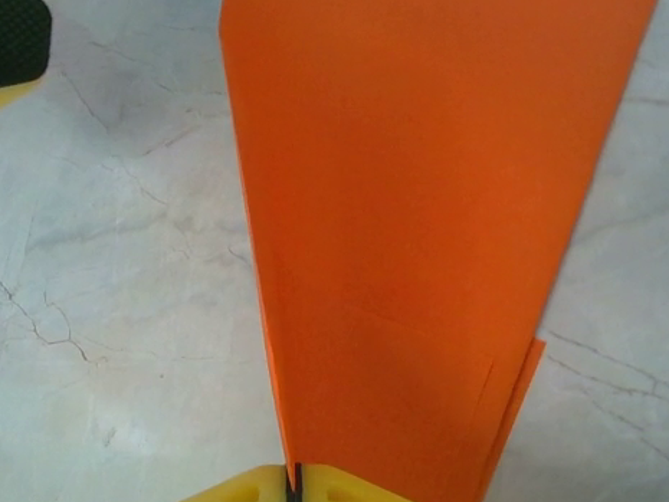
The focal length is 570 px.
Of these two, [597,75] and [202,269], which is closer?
[597,75]

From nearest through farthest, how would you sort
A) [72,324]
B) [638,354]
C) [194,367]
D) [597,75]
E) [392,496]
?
[392,496] → [638,354] → [597,75] → [194,367] → [72,324]

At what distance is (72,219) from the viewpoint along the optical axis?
0.608ft

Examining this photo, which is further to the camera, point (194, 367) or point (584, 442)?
point (194, 367)

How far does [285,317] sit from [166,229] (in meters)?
0.054

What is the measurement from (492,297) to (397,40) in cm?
7.0

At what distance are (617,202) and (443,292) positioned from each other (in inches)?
1.37

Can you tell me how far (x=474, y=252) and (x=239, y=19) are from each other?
0.115 meters

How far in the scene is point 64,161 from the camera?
201 mm

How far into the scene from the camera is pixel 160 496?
0.416 ft

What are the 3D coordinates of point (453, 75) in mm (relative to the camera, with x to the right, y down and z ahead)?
(26, -38, 129)

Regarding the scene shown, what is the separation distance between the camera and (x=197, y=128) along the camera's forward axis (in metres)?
0.172

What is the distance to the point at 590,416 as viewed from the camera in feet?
0.313

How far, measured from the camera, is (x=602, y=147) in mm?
113

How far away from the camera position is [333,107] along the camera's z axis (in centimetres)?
14.6

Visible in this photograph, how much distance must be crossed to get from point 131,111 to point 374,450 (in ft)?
0.473

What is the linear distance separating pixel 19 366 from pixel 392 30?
148mm

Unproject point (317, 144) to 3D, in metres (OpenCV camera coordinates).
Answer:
(-0.005, -0.027, 0.144)

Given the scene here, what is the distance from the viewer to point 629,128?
0.112 meters

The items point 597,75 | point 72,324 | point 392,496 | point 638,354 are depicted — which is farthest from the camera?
point 72,324

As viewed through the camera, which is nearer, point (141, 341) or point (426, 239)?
point (426, 239)

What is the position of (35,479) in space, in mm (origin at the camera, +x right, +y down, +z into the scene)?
(-84, 64, 148)

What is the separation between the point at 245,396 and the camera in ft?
0.417
